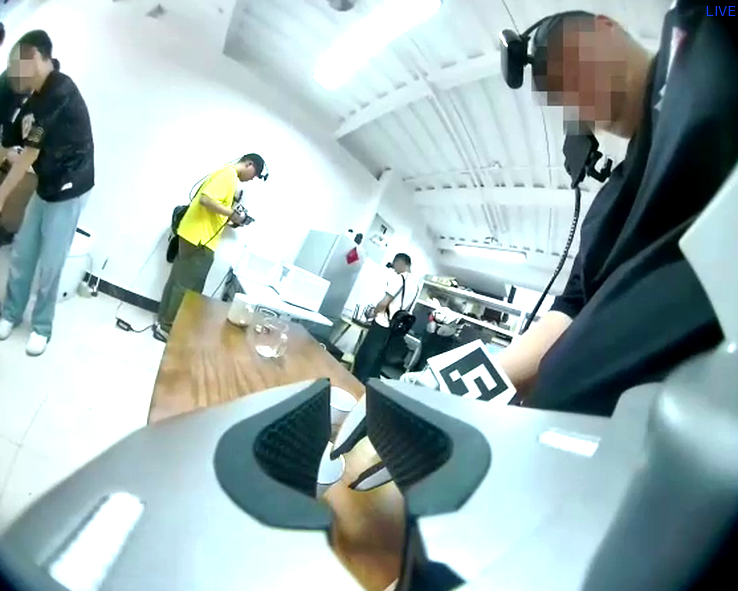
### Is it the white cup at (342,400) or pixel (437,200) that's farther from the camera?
Pixel (437,200).

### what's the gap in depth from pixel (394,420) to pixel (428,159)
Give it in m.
~2.07 m.

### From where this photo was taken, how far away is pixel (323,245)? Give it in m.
~1.93 m.

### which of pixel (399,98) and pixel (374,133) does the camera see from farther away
Pixel (374,133).

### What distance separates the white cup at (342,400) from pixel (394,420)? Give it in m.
~0.35 m.

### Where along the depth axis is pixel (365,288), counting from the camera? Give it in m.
~2.80 m.

